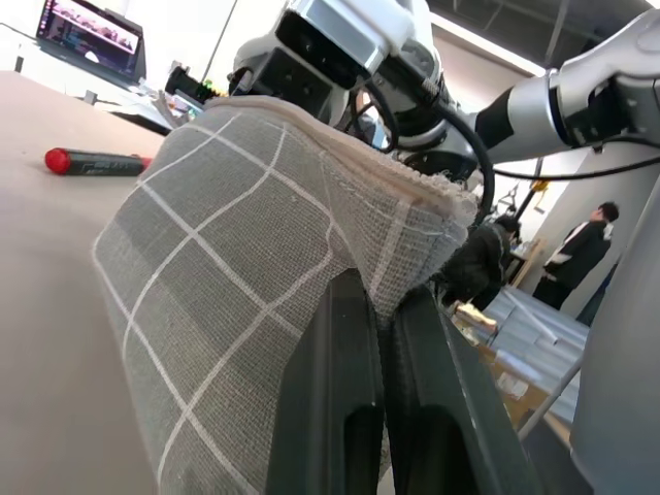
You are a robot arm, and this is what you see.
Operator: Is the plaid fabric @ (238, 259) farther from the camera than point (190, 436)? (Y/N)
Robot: Y
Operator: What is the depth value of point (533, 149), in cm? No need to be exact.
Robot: Roughly 34 cm
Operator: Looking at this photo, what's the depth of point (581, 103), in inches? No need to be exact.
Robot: Roughly 12 in
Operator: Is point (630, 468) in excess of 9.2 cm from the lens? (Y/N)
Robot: Y
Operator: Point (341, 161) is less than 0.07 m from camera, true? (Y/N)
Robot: N
